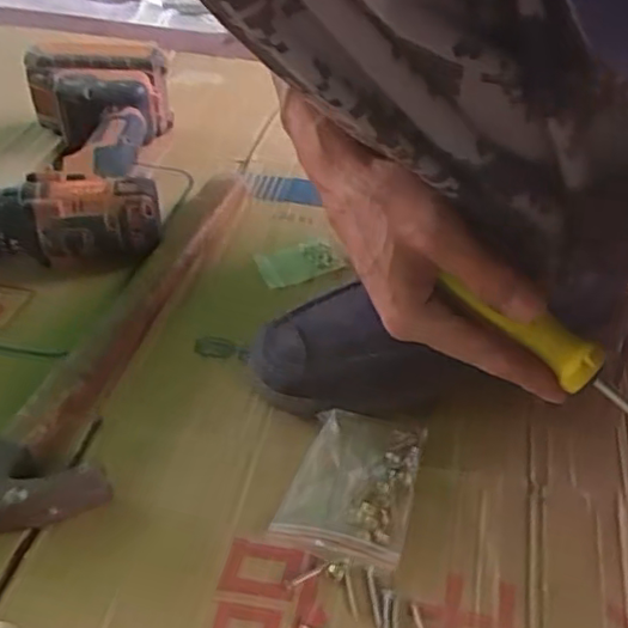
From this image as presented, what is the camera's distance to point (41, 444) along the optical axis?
1.362 feet

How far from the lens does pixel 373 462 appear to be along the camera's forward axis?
40.9 cm

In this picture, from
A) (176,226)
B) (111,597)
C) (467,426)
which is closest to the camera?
(111,597)

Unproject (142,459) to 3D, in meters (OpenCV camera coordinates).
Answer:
(-0.096, 0.083, 0.422)

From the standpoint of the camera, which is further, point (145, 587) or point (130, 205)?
point (130, 205)

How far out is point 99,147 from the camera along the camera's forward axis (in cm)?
60.0

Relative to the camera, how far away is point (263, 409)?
0.453 meters

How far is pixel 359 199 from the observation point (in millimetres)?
344

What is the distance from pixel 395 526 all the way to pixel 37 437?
0.665 feet

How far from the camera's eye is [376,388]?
0.436 meters

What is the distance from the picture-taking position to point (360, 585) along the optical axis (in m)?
0.358

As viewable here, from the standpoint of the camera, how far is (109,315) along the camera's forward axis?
0.496 m

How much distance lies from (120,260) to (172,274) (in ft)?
0.134

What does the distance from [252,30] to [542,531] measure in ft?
0.938

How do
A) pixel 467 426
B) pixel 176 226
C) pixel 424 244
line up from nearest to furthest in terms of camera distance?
pixel 424 244 → pixel 467 426 → pixel 176 226

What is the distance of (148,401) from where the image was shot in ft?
1.518

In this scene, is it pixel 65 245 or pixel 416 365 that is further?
pixel 65 245

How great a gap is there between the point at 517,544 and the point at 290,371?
0.163 m

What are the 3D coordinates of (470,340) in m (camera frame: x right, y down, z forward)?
(0.076, 0.013, 0.345)

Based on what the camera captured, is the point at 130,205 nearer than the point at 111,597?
No

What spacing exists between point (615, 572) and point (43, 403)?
328 mm

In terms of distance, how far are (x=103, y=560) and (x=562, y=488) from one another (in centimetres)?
25.0

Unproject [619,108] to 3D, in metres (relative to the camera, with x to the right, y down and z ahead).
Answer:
(0.126, -0.085, 0.290)
